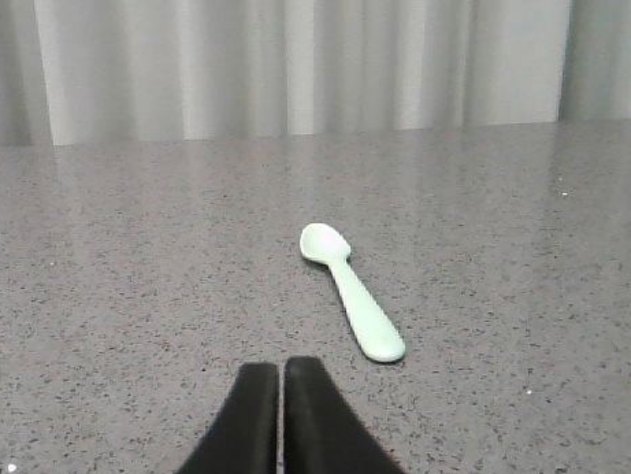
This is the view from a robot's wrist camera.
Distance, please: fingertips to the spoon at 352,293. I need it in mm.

I estimate 273 mm.

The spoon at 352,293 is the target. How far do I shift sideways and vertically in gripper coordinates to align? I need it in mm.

The gripper should go 48 mm to the right and 103 mm down.

